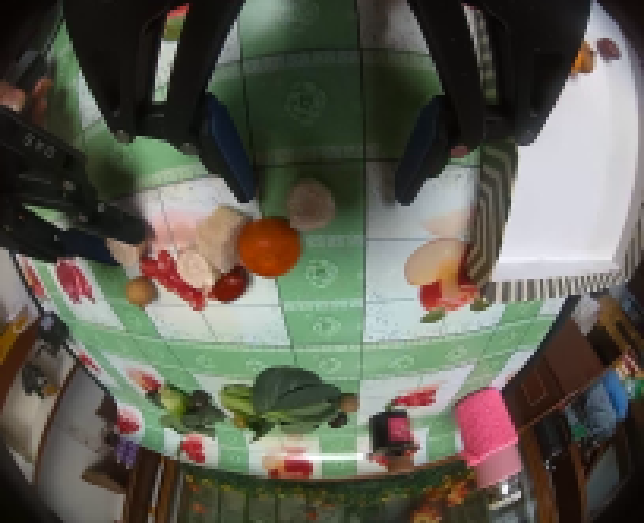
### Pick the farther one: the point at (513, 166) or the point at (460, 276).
the point at (460, 276)

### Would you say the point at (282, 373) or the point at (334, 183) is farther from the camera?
the point at (282, 373)

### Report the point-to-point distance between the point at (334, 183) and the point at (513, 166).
9.3 centimetres

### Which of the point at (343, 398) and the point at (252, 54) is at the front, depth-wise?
the point at (252, 54)

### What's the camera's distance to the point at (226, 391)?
23.4 centimetres

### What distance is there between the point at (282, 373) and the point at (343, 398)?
7.6 centimetres

